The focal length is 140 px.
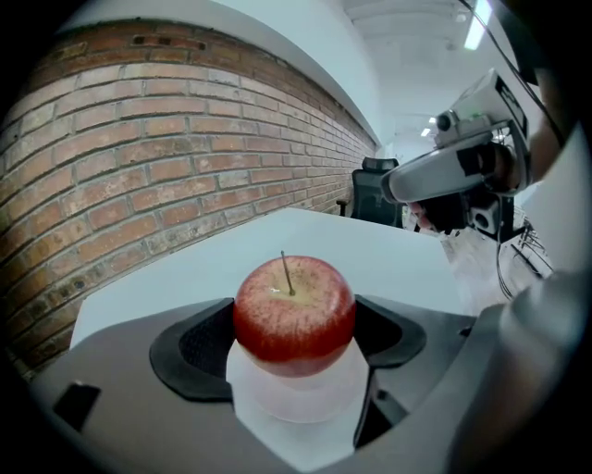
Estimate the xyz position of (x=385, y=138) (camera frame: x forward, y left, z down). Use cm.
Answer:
(218.5, -179.0, -193.4)

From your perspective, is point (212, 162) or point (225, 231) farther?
point (225, 231)

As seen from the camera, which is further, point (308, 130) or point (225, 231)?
point (308, 130)

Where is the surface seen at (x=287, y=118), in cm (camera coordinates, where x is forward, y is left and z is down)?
(49.5, 3.7, -50.1)

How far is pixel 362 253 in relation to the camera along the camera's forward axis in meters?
0.28

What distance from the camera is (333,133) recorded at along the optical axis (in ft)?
2.74

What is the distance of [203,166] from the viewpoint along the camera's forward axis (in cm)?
31.7

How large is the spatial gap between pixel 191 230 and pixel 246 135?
1.121ft

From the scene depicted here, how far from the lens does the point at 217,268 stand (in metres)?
0.26

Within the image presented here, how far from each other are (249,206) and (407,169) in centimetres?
46.7

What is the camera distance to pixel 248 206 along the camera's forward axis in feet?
1.54

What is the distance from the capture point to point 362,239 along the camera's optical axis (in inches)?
13.25

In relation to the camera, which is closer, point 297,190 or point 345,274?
point 345,274

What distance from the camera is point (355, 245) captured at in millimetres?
311

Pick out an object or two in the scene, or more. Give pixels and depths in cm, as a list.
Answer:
- apple (293,317): 6.3 cm

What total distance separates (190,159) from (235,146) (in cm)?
14.6

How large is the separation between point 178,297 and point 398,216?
55.43 inches

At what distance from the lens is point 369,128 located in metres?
1.27
